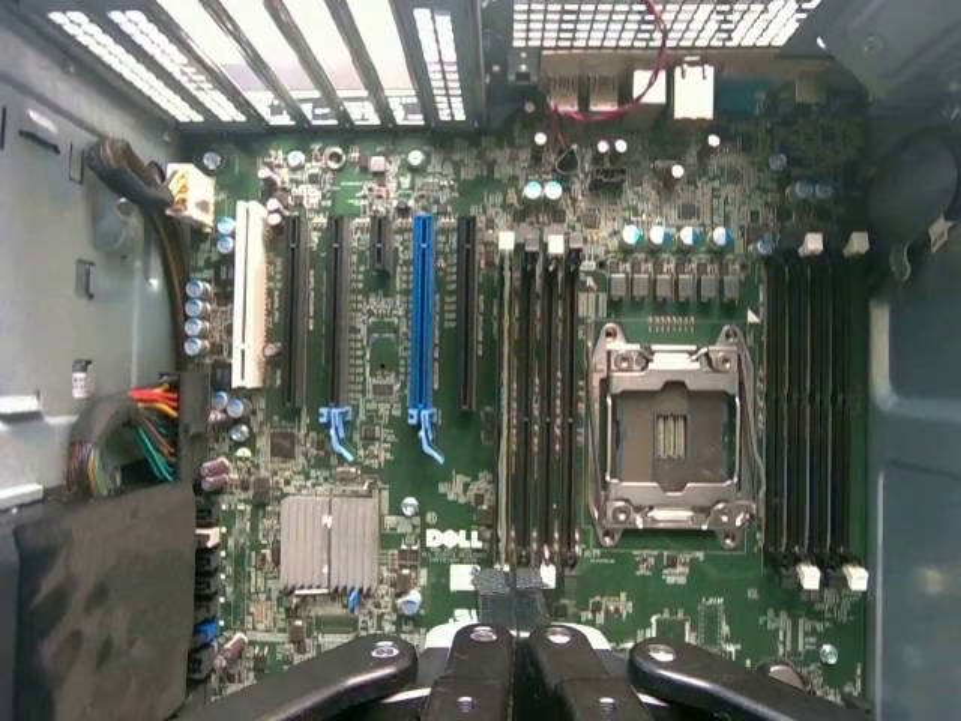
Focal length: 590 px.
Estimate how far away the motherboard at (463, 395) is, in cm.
28.1
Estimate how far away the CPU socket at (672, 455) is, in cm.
27.7
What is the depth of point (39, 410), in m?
0.21
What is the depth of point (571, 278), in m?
0.28
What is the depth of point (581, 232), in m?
0.28
